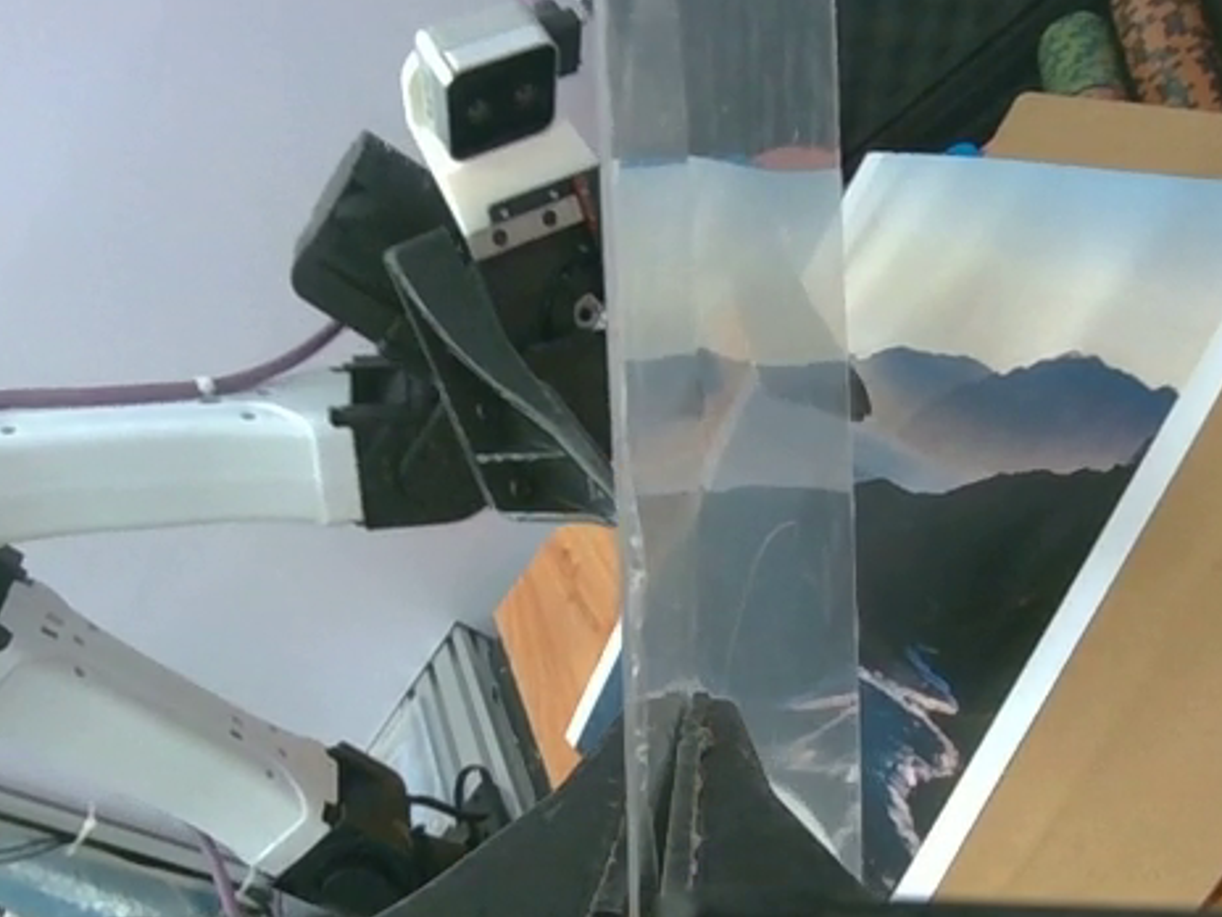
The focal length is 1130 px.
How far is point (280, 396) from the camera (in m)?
0.489
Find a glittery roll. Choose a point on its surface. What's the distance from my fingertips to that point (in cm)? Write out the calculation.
Where the fingertips would meet: pixel (667, 721), depth ~ 14.9 cm
Glittery roll: pixel (1170, 51), depth ~ 52.8 cm
Ahead = object depth - fingertip depth = 52.8 - 14.9 = 37.9 cm
Right of the fingertips ~ 22.1 cm
Down from the fingertips ~ -26.8 cm
Total distance = sqrt(ahead**2 + right**2 + down**2) = sqrt(37.9**2 + 22.1**2 + (-26.8)**2) = 51.4 cm
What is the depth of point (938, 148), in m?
0.666
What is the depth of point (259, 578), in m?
0.890
